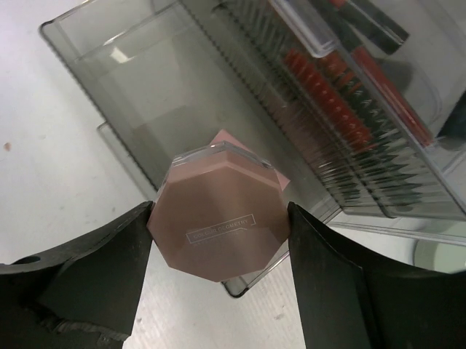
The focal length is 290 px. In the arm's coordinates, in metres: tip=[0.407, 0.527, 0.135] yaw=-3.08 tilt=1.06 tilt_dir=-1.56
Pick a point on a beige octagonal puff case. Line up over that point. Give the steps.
Beige octagonal puff case: at (219, 225)
Going straight down, the gripper lands at: (221, 210)
Error right in the picture ~ -0.002 m
Error up in the picture ~ -0.008 m
Picture right, in the arm's axes = (cos(yaw), sin(yaw)) = (cos(-3.08), sin(-3.08)) = (-0.998, -0.062)
Picture up, in the arm's axes = (-sin(yaw), cos(yaw)) = (0.062, -0.998)
Move = error right * picture right + error up * picture up = -0.002 * (-0.998, -0.062) + (-0.008) * (0.062, -0.998) = (0.002, 0.008) m
New position = tip + move = (0.407, 0.527) + (0.002, 0.008) = (0.409, 0.535) m
Length of the move = sqrt(0.002**2 + 0.008**2) = 0.008 m
Lined up before the move (within 0.02 m)? 0.008 < 0.02, so yes
